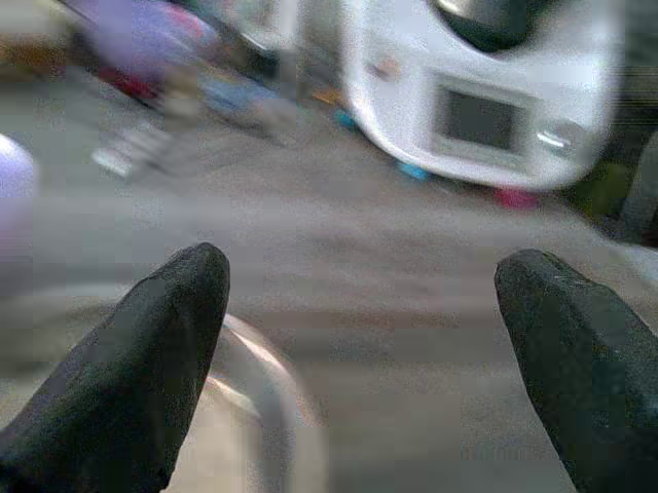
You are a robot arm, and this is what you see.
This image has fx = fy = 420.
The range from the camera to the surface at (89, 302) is 0.198 m.
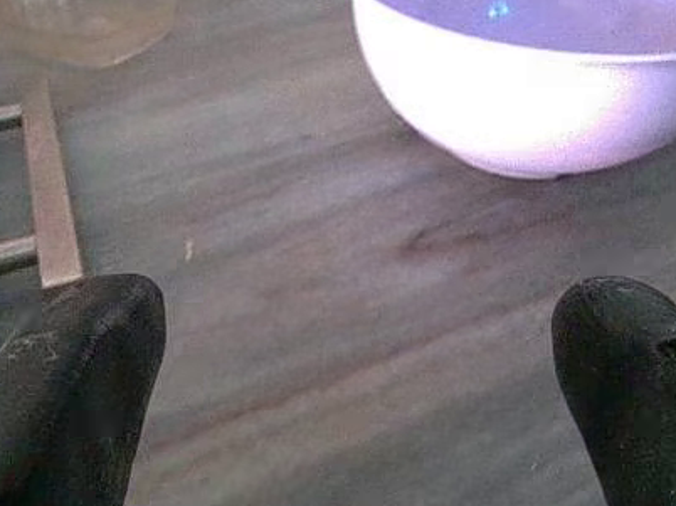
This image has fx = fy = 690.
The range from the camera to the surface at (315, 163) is 0.255 m.
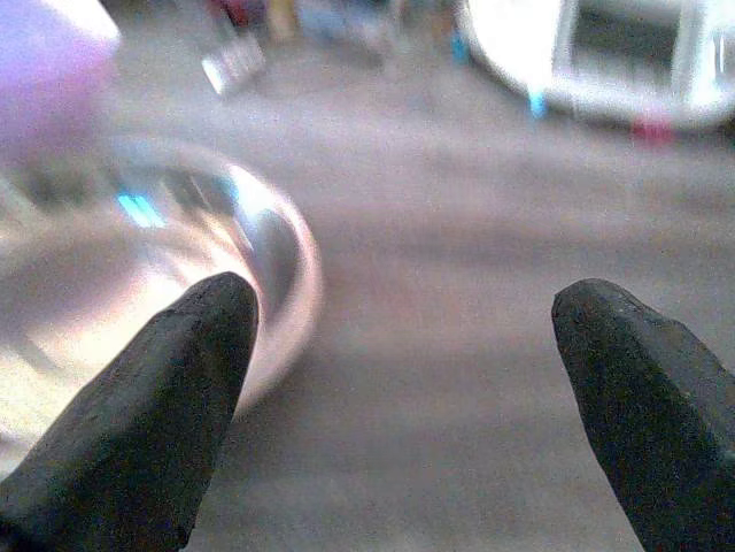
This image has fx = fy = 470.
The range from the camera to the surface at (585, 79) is 0.387 m.
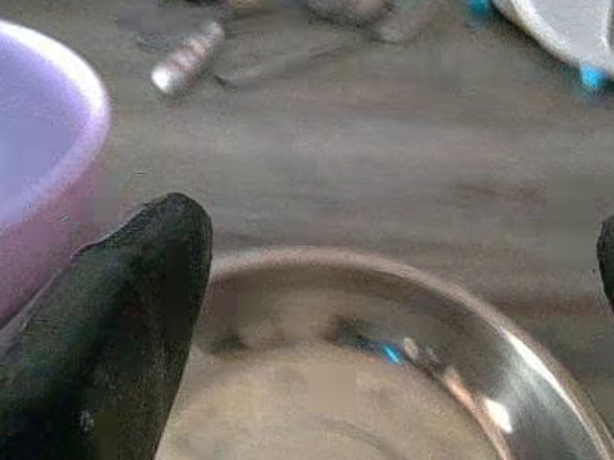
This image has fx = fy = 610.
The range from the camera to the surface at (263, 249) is 0.232 m.
